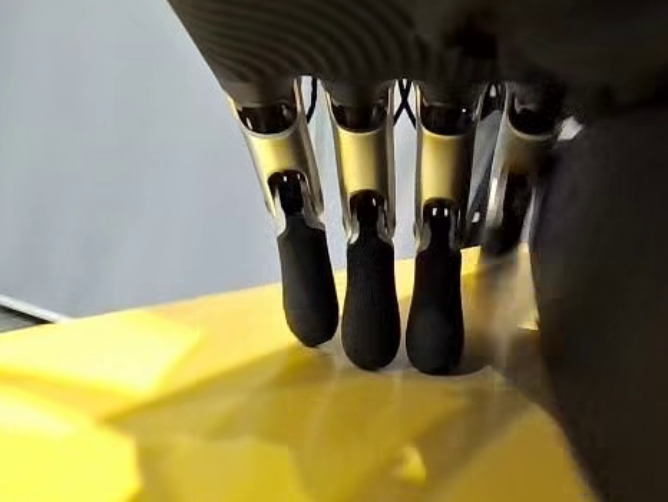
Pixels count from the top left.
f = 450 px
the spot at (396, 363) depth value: 11 centimetres
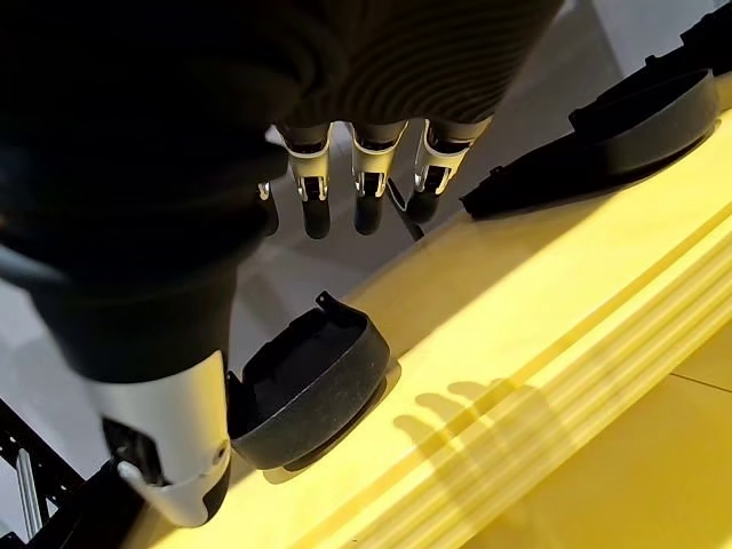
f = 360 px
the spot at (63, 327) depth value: 5 centimetres
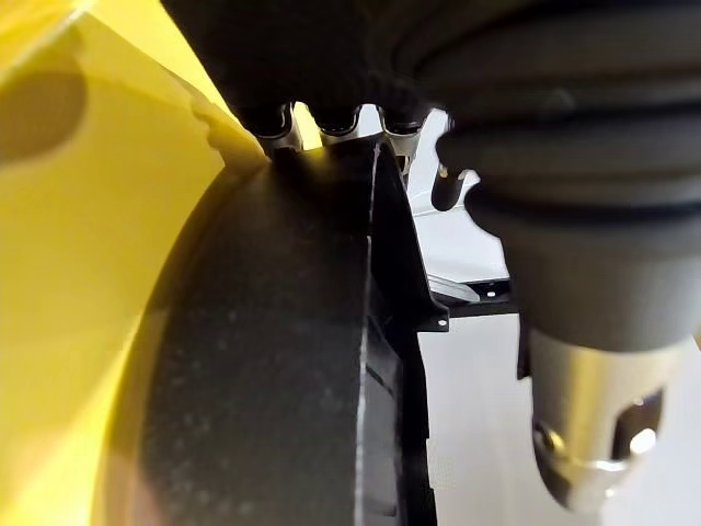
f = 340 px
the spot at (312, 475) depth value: 7 centimetres
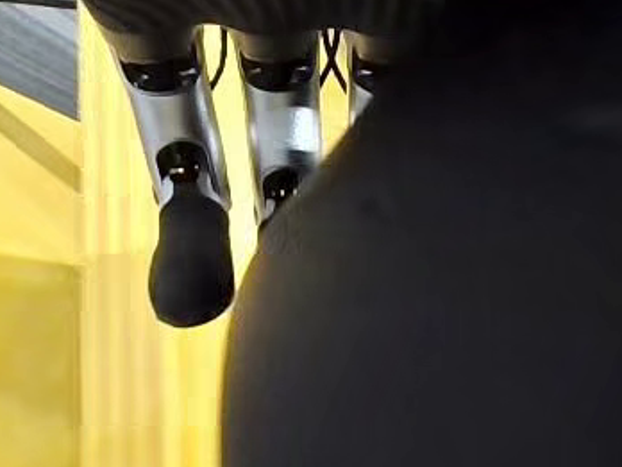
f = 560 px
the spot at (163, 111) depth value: 12 centimetres
